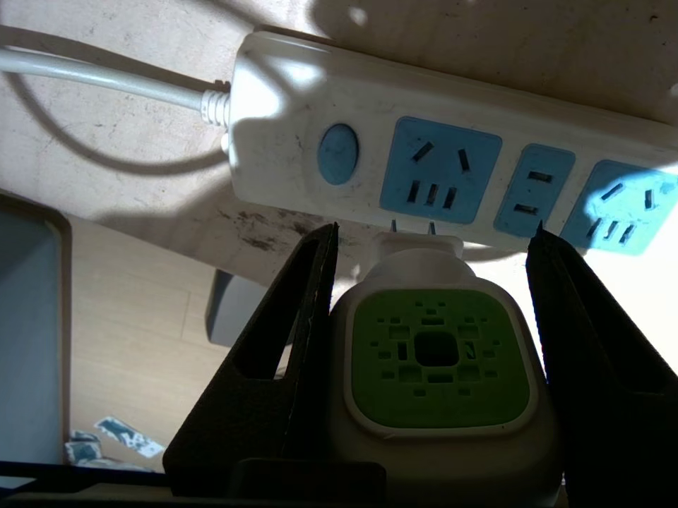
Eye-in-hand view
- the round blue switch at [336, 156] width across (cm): 1.3
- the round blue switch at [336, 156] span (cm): 2.1
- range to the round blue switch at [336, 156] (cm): 15.2
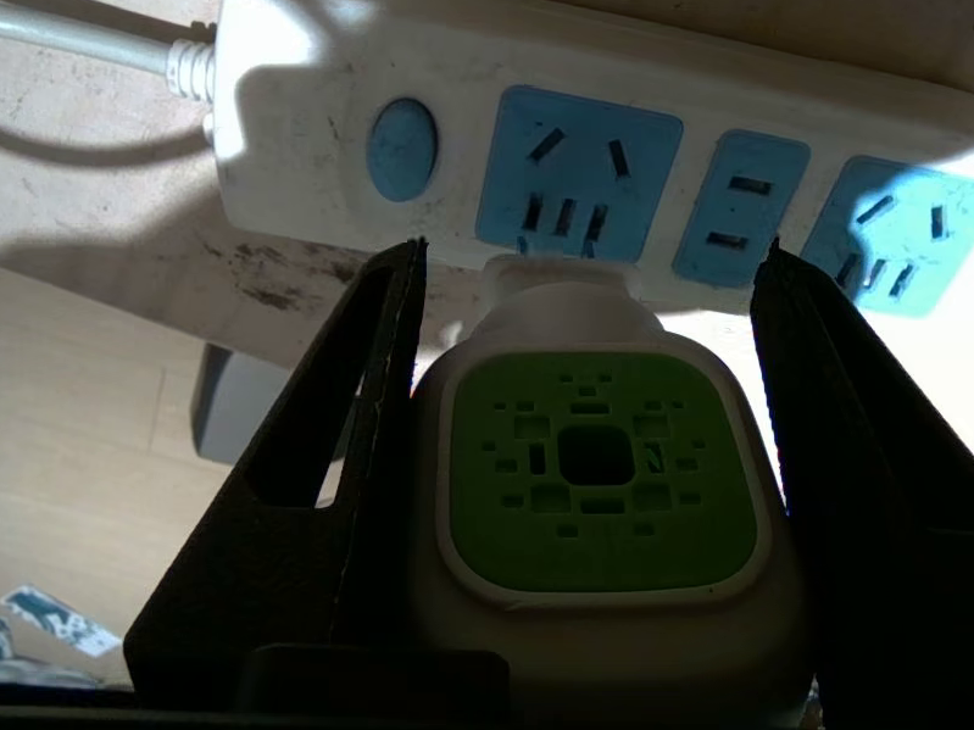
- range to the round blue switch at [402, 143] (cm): 15.2
